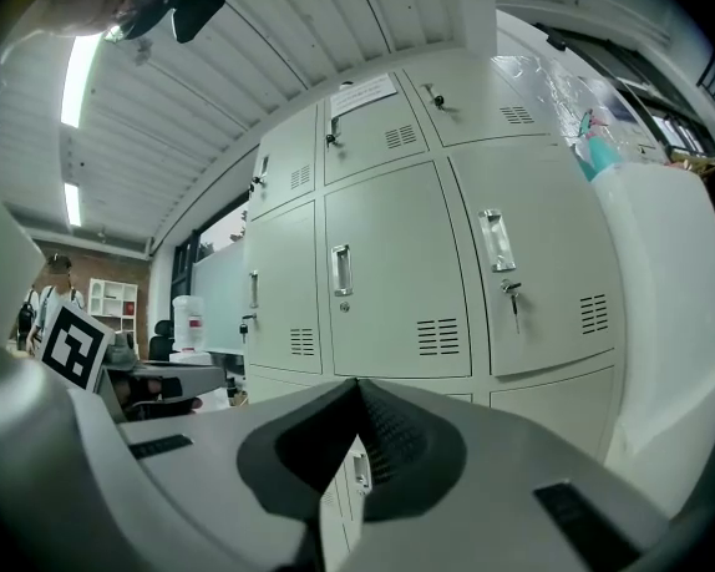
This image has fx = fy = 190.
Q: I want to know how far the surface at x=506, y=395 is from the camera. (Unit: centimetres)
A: It's 24.4 centimetres away.
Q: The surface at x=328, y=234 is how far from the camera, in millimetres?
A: 422 millimetres, roughly.
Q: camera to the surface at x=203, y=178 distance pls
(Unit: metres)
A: The depth is 1.853 metres.
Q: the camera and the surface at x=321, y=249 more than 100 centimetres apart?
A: No.
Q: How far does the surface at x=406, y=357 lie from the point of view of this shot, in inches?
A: I'd estimate 12.7 inches.
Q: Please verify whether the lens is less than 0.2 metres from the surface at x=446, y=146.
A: No.
